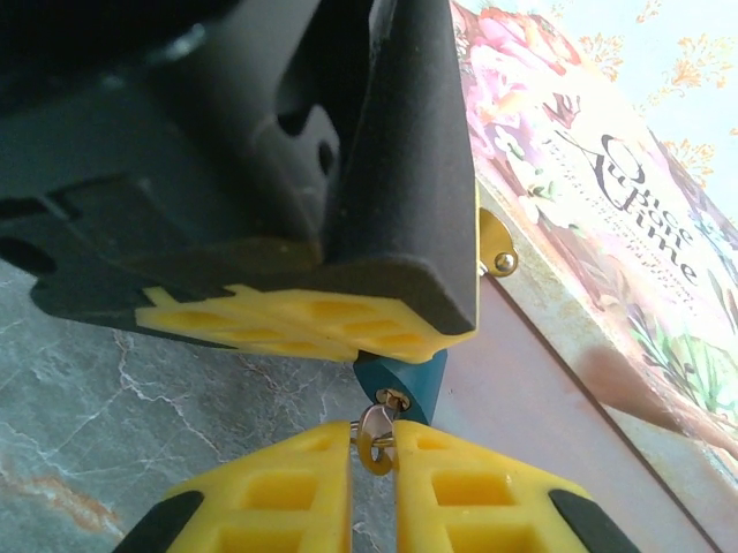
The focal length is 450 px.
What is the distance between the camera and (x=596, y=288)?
11.7 cm

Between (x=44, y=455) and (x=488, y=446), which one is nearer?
(x=44, y=455)

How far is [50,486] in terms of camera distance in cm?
10.6

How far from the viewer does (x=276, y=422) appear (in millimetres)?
142

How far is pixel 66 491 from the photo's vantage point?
0.107m

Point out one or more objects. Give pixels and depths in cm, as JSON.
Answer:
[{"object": "key", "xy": [375, 440], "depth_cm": 9.0}]

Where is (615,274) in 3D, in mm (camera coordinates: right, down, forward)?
(69, 1, 128)

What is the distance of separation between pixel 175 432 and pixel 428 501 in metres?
0.090

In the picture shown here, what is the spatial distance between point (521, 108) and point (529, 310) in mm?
74

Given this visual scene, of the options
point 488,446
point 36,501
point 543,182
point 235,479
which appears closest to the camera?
point 235,479

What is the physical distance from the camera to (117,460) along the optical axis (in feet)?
0.378

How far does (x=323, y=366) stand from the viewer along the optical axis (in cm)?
16.1

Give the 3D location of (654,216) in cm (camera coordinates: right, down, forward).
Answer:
(10.7, -2.2, 17.1)

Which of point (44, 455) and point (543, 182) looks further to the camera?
point (543, 182)

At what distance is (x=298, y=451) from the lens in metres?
0.077

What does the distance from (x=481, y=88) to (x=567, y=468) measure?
12.0 centimetres

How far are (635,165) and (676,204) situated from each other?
26 millimetres

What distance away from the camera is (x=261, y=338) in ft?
0.219
